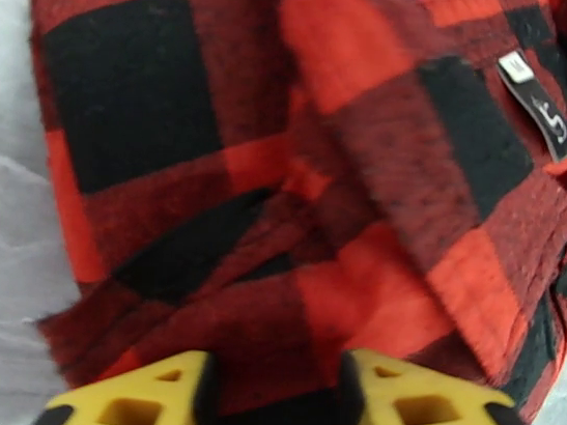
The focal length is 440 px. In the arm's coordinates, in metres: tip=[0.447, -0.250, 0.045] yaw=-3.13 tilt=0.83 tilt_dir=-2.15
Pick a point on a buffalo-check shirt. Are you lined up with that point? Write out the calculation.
Buffalo-check shirt: pixel (220, 138)
Spot straight below the gripper: (275, 359)
Gap right in the image ≈ -0.009 m
Gap up in the image ≈ 0.054 m
Image right, in the arm's axes = (cos(yaw), sin(yaw)) = (cos(-3.13), sin(-3.13)) = (-1.000, -0.012)
Image up, in the arm's axes = (-sin(yaw), cos(yaw)) = (0.012, -1.000)
Move = gap right × image right + gap up × image up = -0.009 × (-1.000, -0.012) + 0.054 × (0.012, -1.000) = (0.010, -0.054) m
New position = tip + move = (0.447, -0.250) + (0.010, -0.054) = (0.457, -0.304) m
Length of the move = √(0.010² + (-0.054)²) = 0.055 m
Lined up (within 0.02 m)? 0.055 ≥ 0.02, so no
